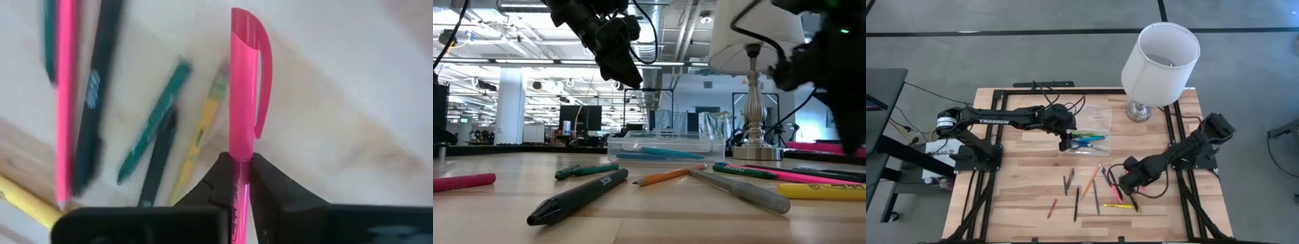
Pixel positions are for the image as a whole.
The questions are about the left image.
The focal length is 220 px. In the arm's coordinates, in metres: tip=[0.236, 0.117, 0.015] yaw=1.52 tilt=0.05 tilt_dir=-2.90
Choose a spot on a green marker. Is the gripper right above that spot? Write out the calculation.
Green marker: at (152, 122)
Going straight down, the gripper lands at: (234, 138)
Gap right in the image: about -0.050 m
Gap up in the image: about 0.010 m
Image right, in the arm's axes = (cos(yaw), sin(yaw)) = (cos(1.52), sin(1.52)) = (0.051, 0.999)
Image up, in the arm's axes = (-sin(yaw), cos(yaw)) = (-0.999, 0.051)
Move = gap right * image right + gap up * image up = -0.050 * (0.051, 0.999) + 0.010 * (-0.999, 0.051) = (-0.013, -0.049) m
Goal = tip + move = (0.236, 0.117) + (-0.013, -0.049) = (0.223, 0.068) m
Distance to move = sqrt((-0.013)^2 + (-0.049)^2) = 0.051 m
Lined up (within 0.02 m)? 0.051 >= 0.02, so no
